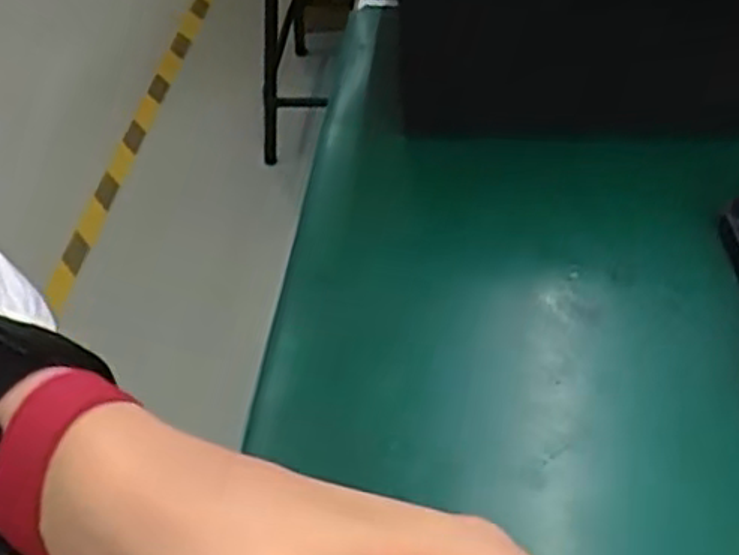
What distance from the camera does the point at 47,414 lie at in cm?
22.2

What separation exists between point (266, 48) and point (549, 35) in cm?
131.7

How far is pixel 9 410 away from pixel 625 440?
0.712ft

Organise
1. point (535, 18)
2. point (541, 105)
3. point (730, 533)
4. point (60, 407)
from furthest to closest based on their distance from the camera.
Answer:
1. point (541, 105)
2. point (535, 18)
3. point (730, 533)
4. point (60, 407)

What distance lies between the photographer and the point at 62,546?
0.217m

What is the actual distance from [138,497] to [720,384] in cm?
23.1

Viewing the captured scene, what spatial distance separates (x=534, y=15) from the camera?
406mm

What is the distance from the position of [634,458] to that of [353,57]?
1.039 ft

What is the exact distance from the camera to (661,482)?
0.338 meters

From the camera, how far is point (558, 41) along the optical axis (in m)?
0.419

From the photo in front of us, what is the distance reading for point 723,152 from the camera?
42.9cm

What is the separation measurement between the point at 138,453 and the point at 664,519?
0.232m

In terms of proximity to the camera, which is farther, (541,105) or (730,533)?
(541,105)

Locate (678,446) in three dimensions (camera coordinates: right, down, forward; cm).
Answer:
(12.1, 6.6, 33.1)

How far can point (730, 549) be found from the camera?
357 millimetres

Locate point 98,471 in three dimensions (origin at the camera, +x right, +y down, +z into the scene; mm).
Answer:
(-63, 45, 207)

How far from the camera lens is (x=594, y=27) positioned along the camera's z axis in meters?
0.411

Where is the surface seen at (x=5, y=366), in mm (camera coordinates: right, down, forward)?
(-98, 24, 243)

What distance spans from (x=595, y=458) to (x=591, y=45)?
209 millimetres

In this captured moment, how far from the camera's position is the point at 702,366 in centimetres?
33.8

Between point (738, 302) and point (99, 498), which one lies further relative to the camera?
point (738, 302)

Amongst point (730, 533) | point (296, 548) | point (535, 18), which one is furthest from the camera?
point (535, 18)

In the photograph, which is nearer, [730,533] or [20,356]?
[20,356]
